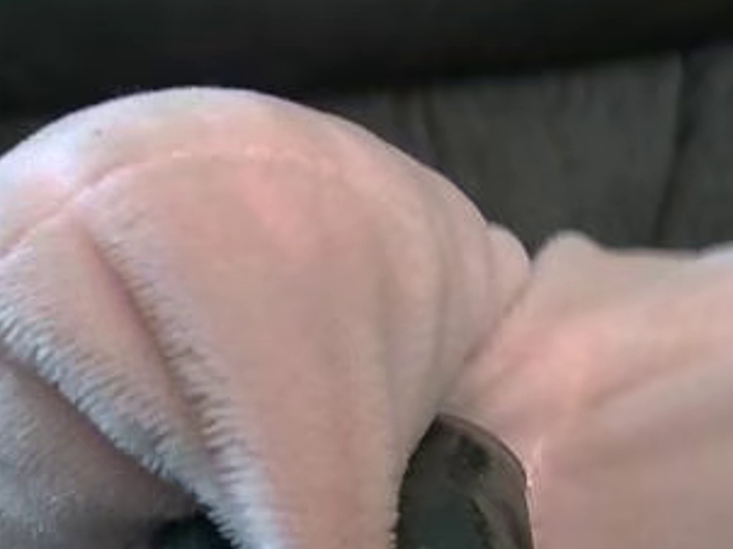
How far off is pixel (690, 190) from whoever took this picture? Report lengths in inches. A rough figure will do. 24 in from the camera.
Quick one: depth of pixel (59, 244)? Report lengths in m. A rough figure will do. The camera is 0.07 m from pixel (59, 244).
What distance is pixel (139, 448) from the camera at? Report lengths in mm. Close to 64 mm.
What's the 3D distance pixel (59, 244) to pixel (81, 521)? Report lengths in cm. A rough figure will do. ~2 cm
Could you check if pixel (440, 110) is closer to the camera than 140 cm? Yes.
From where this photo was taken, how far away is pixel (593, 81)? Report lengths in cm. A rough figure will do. It's about 59 cm away.
